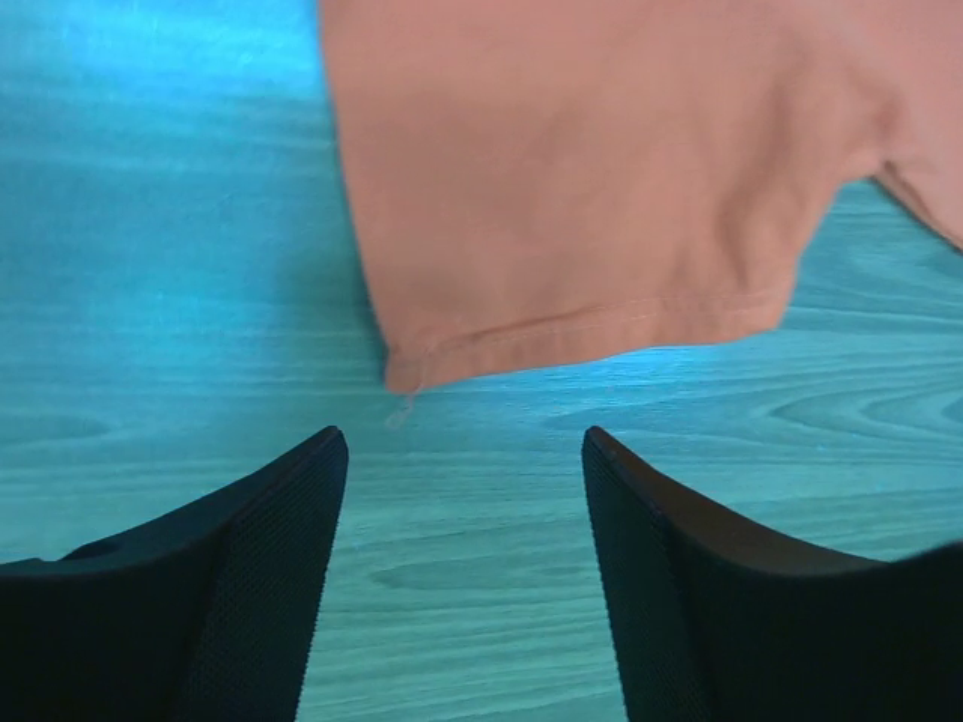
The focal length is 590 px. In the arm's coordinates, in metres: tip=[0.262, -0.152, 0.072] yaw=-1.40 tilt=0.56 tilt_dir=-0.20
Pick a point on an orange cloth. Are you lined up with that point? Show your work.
Orange cloth: pixel (587, 179)
Going straight down, the gripper lands at: (431, 369)
Gap right in the picture ≈ 0.052 m
Gap up in the picture ≈ 0.060 m
Picture right, in the arm's axes = (cos(yaw), sin(yaw)) = (cos(-1.40), sin(-1.40)) = (0.170, -0.985)
Picture up, in the arm's axes = (-sin(yaw), cos(yaw)) = (0.985, 0.170)
Move = gap right × picture right + gap up × picture up = 0.052 × (0.170, -0.985) + 0.060 × (0.985, 0.170) = (0.068, -0.041) m
Target = tip + move = (0.262, -0.152) + (0.068, -0.041) = (0.330, -0.193) m
Distance to move = √(0.068² + (-0.041)²) = 0.079 m
Lined up (within 0.02 m)? 0.079 ≥ 0.02, so no
